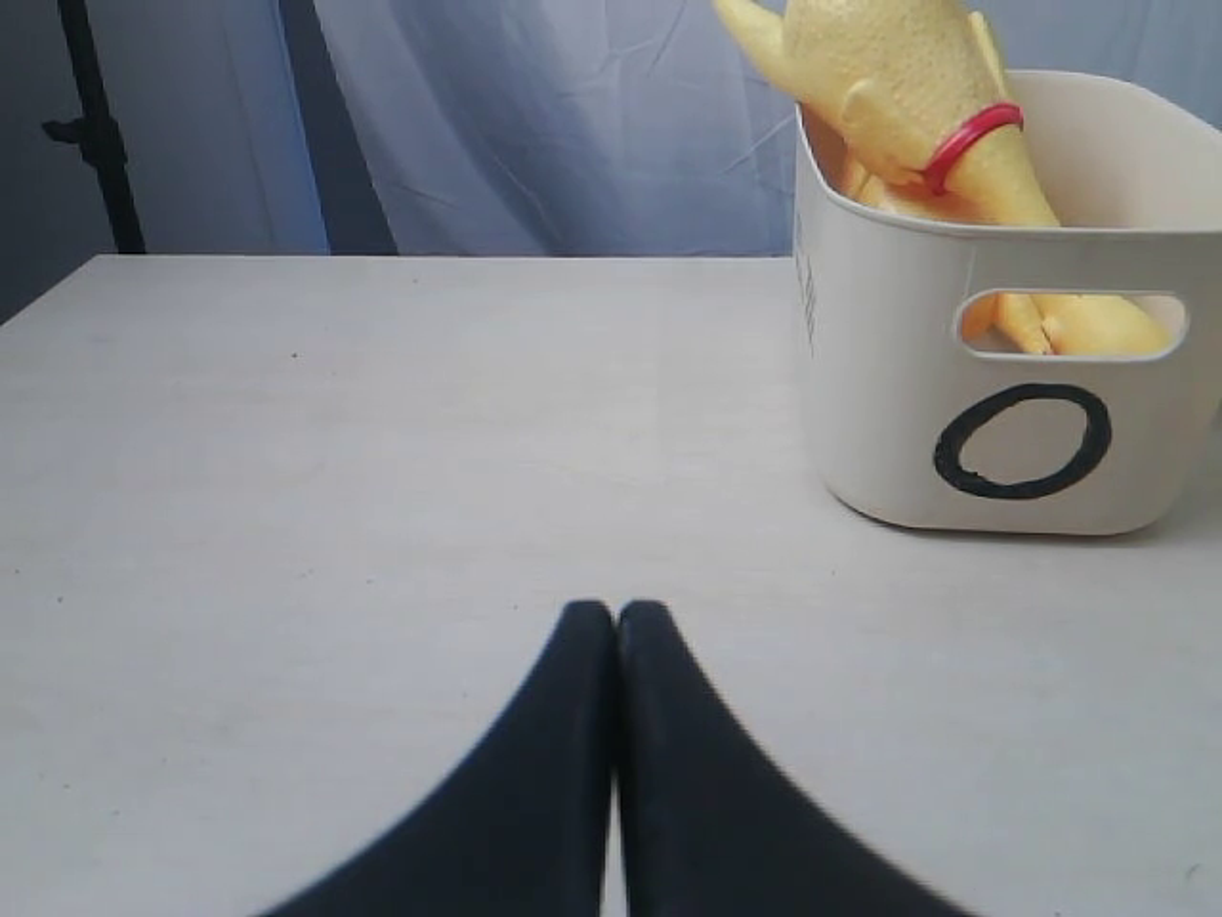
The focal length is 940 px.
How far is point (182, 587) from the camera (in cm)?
41.2
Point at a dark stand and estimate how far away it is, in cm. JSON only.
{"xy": [96, 134], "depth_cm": 79.6}
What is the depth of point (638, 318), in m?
0.62
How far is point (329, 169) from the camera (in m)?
0.95
